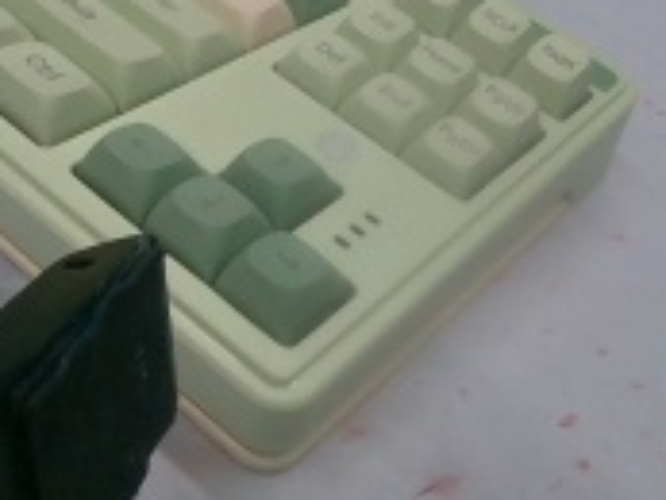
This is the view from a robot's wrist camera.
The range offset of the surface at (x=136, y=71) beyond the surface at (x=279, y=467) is 2.8 cm.
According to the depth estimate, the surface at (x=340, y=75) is 19.7 cm from the camera.
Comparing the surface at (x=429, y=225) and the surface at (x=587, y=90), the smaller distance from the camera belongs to the surface at (x=429, y=225).
